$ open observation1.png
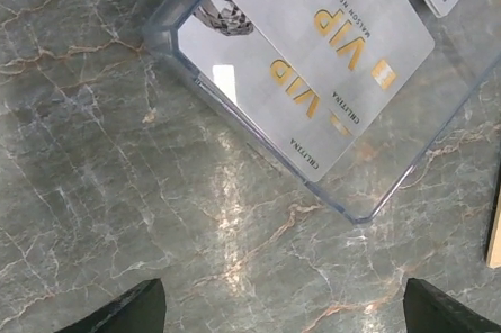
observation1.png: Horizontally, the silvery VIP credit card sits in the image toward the right.
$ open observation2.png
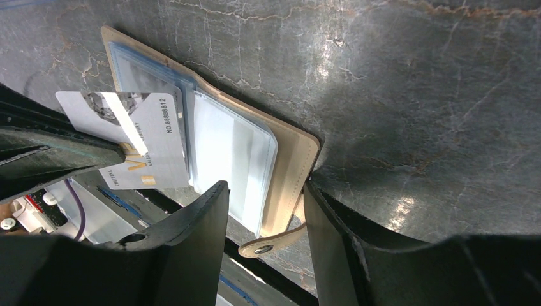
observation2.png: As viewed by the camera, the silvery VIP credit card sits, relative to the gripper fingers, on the left.
